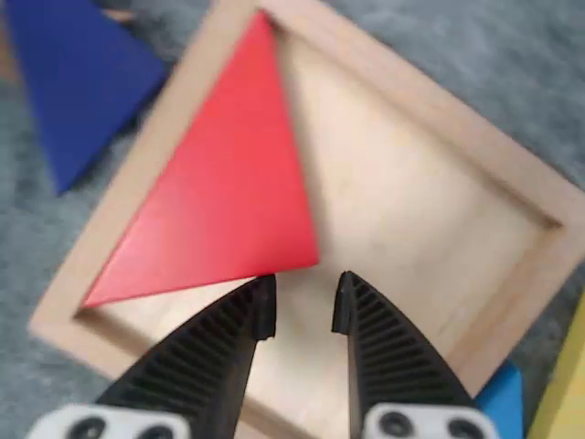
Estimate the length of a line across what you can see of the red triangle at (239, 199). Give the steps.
Actual span ≈ 5.1 cm
Endpoints: (172, 159), (316, 245)
Span in the image = √((316 − 172)² + (245 − 159)²) = 168 px
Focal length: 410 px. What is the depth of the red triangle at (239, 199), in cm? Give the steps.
Distance = focal length × actual span ÷ span in the image = 410 × 5.1 ÷ 168 = 12.4 cm
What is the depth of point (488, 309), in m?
0.132
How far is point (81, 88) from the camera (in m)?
0.124
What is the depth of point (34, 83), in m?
0.123
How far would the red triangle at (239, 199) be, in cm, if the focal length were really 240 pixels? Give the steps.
Distance = focal length × actual span ÷ span in the image = 240 × 5.1 ÷ 168 = 7.3 cm
